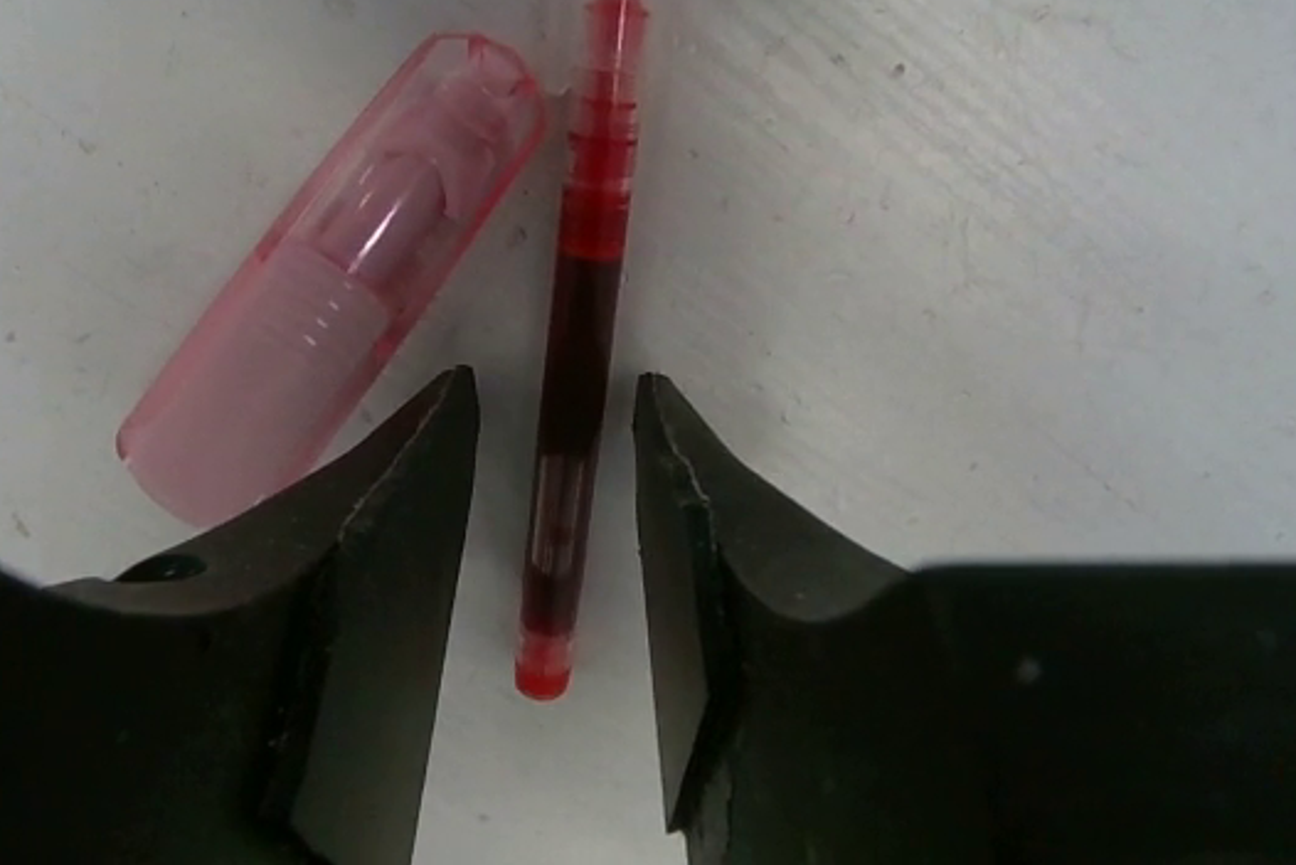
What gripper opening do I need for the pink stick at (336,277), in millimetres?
25 millimetres.
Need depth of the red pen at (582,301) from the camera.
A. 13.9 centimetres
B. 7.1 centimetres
A
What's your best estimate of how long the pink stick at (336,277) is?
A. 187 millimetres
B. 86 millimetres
B
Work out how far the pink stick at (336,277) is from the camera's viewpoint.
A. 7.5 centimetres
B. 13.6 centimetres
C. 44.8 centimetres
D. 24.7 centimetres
B
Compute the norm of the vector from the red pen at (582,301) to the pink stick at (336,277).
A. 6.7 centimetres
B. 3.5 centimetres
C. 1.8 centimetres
B
